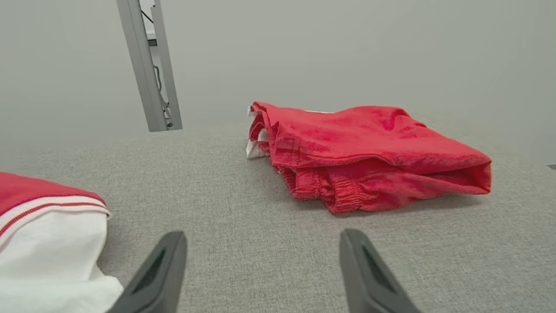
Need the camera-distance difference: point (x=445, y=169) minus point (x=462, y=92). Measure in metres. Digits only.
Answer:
-0.573
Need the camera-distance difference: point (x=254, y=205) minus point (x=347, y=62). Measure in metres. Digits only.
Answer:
-0.495
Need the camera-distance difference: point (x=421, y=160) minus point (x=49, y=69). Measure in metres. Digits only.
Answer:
-0.421
